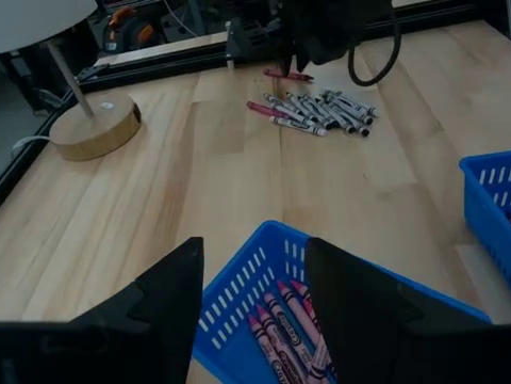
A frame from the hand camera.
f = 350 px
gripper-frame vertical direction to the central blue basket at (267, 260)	down
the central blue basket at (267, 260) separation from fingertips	16.9 centimetres
